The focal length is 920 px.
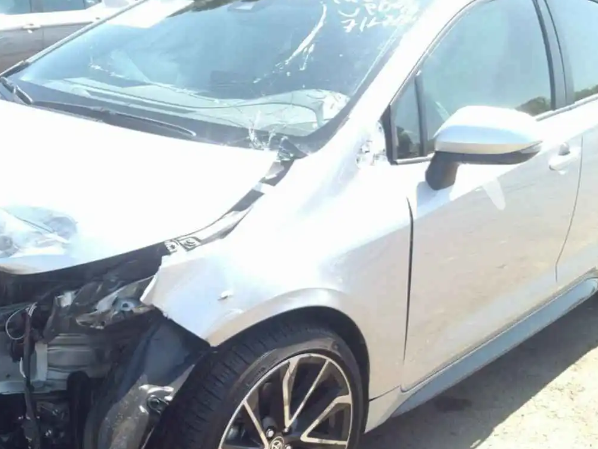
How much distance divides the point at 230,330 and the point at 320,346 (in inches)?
14.6

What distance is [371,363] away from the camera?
3.05 meters

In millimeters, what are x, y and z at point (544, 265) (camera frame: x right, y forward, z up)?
(1014, 3923, -173)

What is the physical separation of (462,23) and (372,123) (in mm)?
703

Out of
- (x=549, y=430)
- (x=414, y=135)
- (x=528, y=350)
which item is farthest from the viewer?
(x=528, y=350)

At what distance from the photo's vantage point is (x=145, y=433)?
2.37 m

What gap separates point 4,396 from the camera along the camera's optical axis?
8.69ft

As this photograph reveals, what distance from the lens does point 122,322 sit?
251 centimetres

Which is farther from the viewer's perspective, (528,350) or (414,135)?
(528,350)

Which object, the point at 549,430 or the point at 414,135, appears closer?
the point at 414,135

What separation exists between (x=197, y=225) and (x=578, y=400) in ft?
7.84

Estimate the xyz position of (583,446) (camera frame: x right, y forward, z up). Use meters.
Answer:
(1.16, 3.83, -0.91)

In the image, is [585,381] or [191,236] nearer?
[191,236]

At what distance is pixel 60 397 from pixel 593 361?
9.59 feet

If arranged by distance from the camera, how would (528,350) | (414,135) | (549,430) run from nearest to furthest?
(414,135)
(549,430)
(528,350)

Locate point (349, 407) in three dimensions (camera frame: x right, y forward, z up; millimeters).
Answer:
(163, 2993, -596)

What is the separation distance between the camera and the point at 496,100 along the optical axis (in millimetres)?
3625

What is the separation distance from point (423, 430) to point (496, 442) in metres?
0.29

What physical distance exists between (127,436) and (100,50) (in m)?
1.98

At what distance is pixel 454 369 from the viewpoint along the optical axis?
11.6ft

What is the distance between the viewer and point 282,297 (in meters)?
2.63

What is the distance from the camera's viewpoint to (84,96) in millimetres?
3455

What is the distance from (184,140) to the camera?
118 inches
